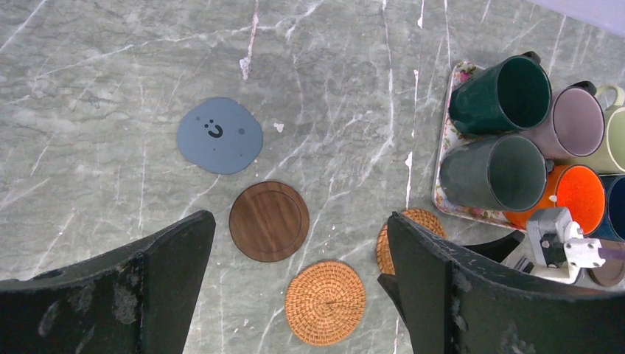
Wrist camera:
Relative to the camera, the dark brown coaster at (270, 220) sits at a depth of 36 centimeters.
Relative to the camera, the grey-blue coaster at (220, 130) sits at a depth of 35 centimeters.
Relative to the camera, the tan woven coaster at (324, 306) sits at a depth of 37 centimeters.
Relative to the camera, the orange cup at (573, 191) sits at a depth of 40 centimeters.
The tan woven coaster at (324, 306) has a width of 10 centimeters.
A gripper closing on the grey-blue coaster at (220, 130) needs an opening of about 8 centimeters.
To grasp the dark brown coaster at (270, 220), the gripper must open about 9 centimeters.
